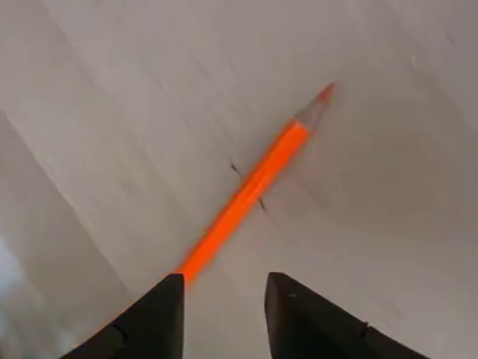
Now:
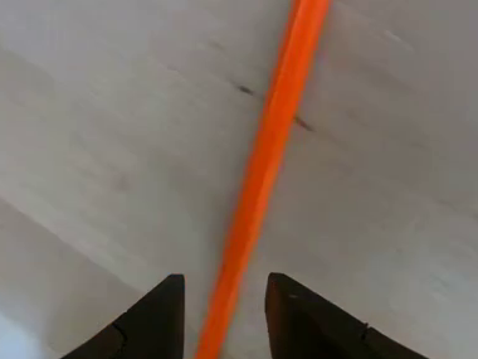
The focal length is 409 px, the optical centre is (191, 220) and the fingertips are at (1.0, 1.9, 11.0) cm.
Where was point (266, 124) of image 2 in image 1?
[240, 193]
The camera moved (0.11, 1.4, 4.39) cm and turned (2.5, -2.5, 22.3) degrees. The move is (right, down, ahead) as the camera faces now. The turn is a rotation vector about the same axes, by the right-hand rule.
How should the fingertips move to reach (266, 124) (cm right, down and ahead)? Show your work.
Same point in image 1: (240, 193)
Lens distortion: small
With the camera's turn undone = (240, 193) rotated by (-2.5, 2.5, -22.3) degrees = (247, 190)
Disparity in y = 190 - 124 = 66 px
Pixels from centre = 190 - 220 = -30 px
Depth = (focal length · move down - pixels from centre · move ahead) / disparity = (409 · 1.4 - (-30) · 4.39) / 66 = (572.6 - (-131.7)) / 66 = 704.3 / 66 = 10.7 cm
Right of the camera = (x - centre x) · depth / focal length = (266 - 191) · 10.7 / 409 = 2.0 cm
Down from the camera = (y - centre y) · depth / focal length = (124 - 220) · 10.7 / 409 = -2.5 cm
From the fingertips = (right, down, depth) - fingertips = (2.0, -2.5, 10.7) - (1.0, 1.9, 11.0) = (1.0, -4.4, -0.3) cm
Between the fingers? no
